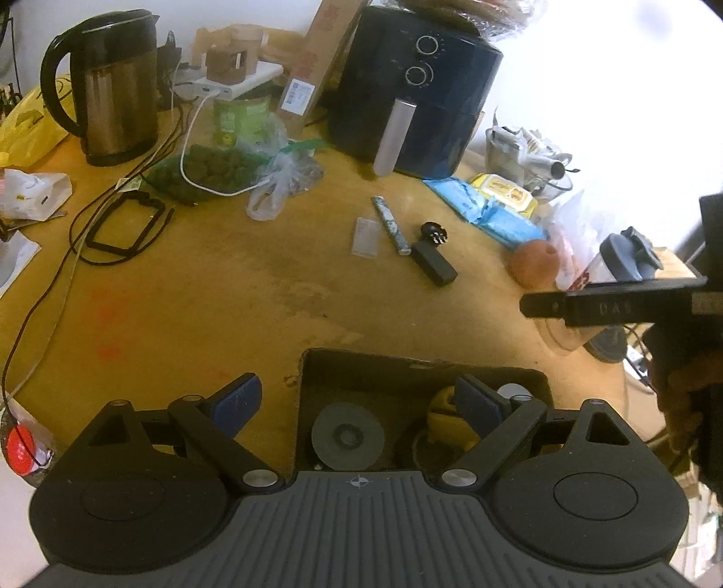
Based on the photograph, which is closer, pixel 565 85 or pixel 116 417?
pixel 116 417

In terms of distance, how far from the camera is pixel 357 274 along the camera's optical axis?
15.80 inches

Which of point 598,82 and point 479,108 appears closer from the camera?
point 479,108

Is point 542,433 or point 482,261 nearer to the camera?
point 542,433

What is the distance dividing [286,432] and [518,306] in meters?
0.354

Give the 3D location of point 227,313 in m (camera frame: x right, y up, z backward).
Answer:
(-0.134, -0.012, -0.328)

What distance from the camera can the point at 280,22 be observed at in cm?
65.1

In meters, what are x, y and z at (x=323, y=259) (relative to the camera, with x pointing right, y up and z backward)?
(-0.041, 0.050, -0.402)

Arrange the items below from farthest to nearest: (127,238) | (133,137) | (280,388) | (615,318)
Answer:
(133,137) → (127,238) → (280,388) → (615,318)

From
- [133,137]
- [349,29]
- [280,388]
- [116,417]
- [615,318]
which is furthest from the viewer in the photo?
[133,137]

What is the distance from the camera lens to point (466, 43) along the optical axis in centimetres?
36.6

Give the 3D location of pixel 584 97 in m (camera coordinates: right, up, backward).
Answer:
(0.570, 0.514, -0.583)

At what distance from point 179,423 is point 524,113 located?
36.06 inches

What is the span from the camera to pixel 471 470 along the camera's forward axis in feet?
0.198

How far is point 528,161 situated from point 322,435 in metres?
0.566

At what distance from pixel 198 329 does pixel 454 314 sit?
295 millimetres

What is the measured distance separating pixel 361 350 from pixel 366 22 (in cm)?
48.1

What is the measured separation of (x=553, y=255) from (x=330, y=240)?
1.064ft

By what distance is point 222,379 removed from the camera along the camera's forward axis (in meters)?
0.287

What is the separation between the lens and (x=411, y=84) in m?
0.418

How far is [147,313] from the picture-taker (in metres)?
0.301

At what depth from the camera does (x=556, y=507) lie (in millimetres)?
43

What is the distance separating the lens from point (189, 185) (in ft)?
1.270
